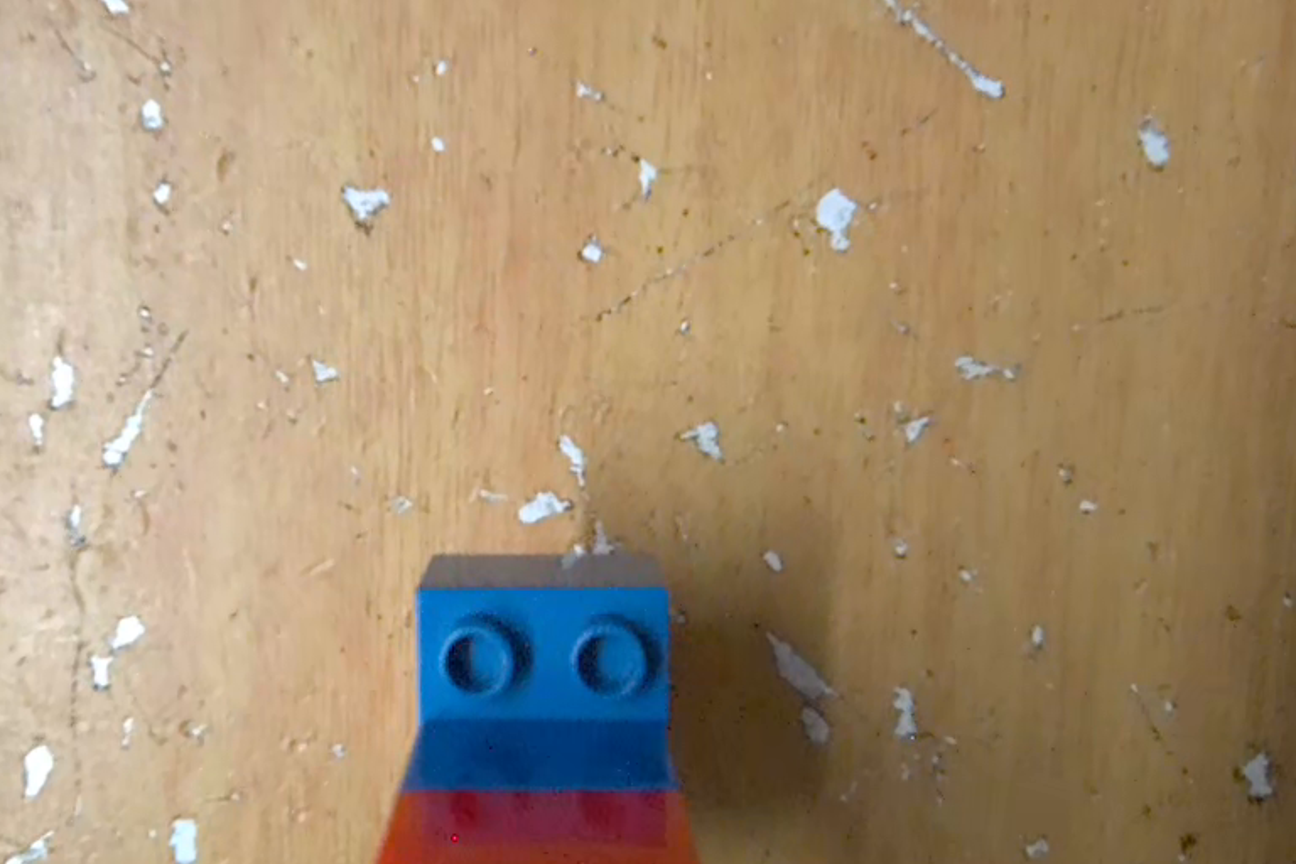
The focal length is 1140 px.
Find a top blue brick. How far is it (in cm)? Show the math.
Position in the image: (537, 635)
Edge pixels: (419, 638), (670, 638)
Apparent size = 670 - 419 = 251 px
Actual size: about 2.9 cm
Depth = focal length * actual size / apparent size = 1140 * 2.9 / 251 = 13.2 cm
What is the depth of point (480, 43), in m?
0.188
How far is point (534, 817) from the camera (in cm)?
10.9
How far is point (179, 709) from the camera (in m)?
0.204
